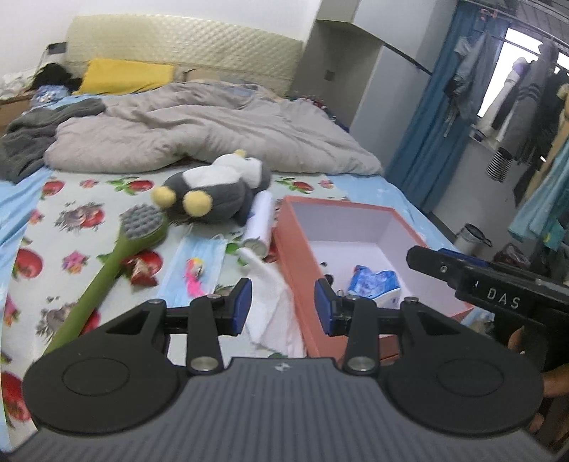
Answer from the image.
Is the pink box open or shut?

The pink box is open.

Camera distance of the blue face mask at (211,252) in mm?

510 mm

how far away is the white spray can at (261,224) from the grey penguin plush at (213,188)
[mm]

123 mm

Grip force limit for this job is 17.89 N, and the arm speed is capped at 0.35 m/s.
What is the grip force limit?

The grip force limit is 17.89 N.

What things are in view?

A bed with a patterned sheet, a blanket, a yellow pillow, a grey plush toy, a long green object, a white cylinder, cloths, a pink box with a blue and white item in it, and hanging clothes.

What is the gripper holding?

Nothing

